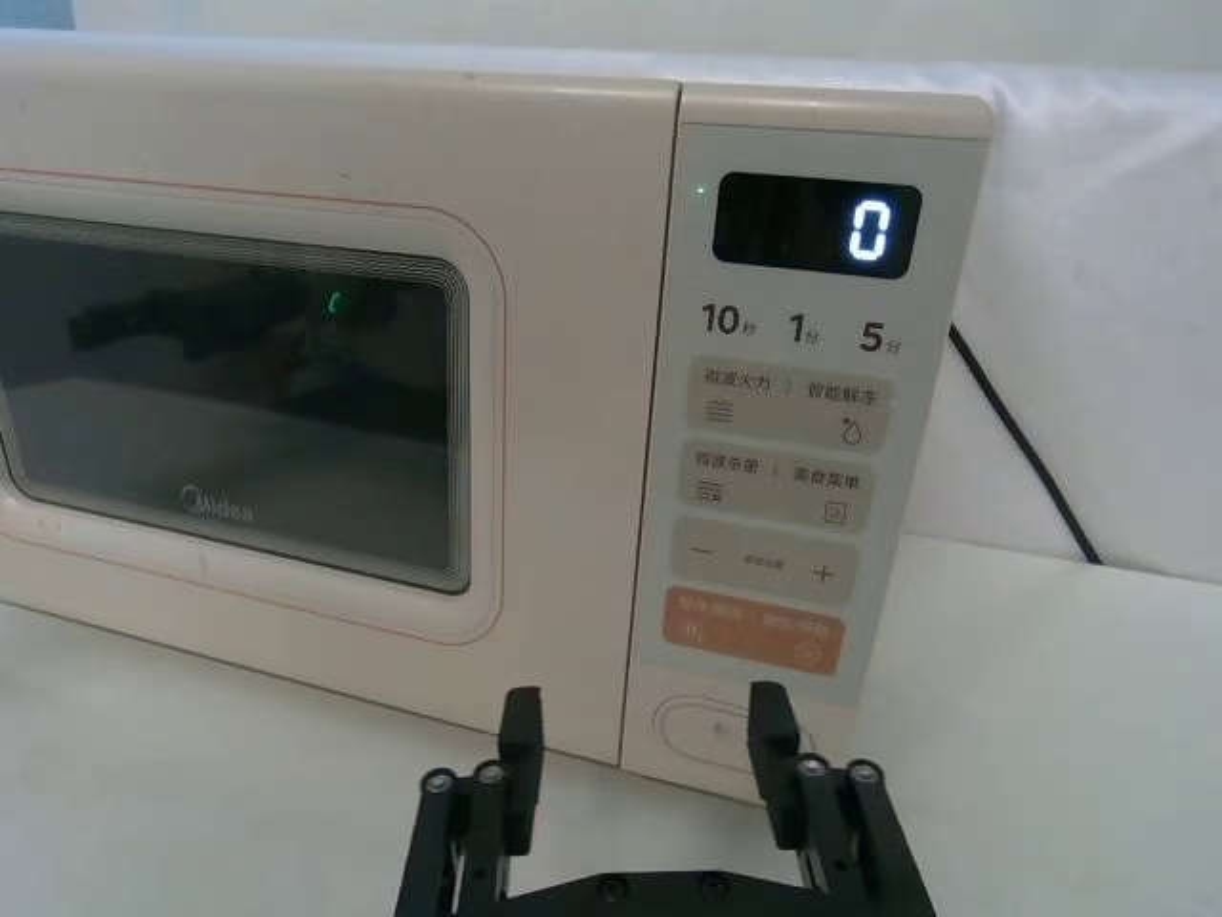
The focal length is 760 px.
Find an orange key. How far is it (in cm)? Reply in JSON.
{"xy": [758, 637], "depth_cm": 25.1}
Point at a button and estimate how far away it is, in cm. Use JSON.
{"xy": [730, 723], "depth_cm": 26.7}
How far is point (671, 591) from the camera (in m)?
0.254
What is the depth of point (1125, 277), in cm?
43.5
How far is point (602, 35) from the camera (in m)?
0.499
